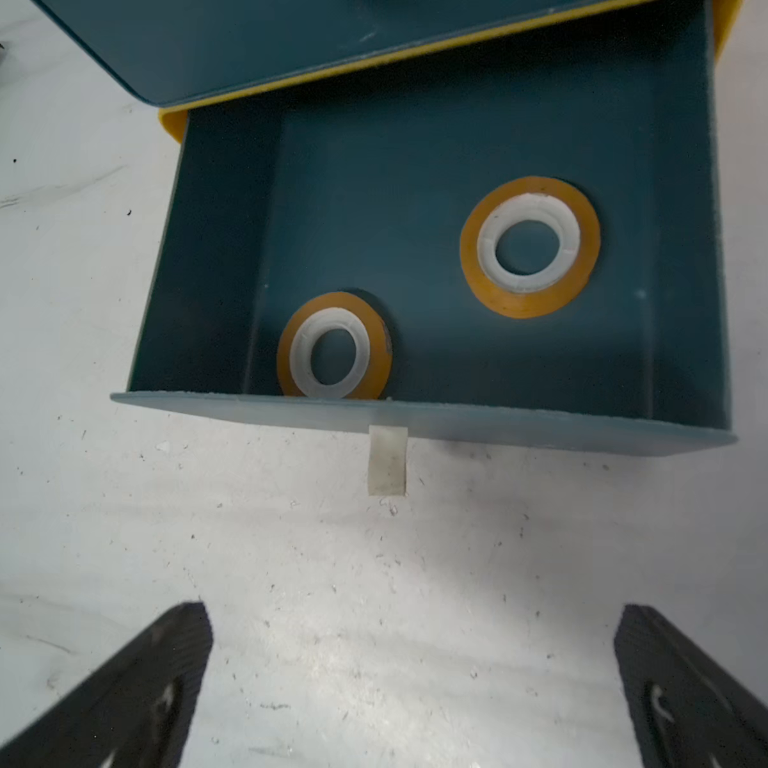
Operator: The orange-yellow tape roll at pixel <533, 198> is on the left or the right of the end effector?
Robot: Right.
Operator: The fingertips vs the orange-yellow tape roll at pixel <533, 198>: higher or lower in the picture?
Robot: Lower.
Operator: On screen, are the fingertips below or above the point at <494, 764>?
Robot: Above.
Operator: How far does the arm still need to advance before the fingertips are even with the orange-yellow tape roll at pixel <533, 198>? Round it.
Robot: 13 centimetres.
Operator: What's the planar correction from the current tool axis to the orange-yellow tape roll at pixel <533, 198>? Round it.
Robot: Right by 5 centimetres, up by 7 centimetres.
